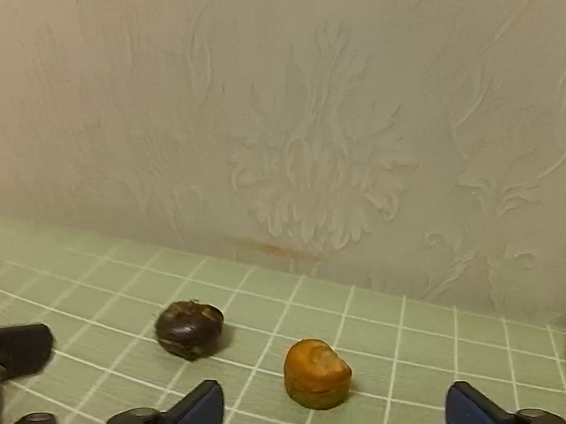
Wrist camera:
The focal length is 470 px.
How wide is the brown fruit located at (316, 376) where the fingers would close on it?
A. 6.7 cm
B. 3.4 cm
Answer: B.
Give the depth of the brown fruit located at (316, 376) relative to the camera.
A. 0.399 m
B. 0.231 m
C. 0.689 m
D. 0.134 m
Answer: B.
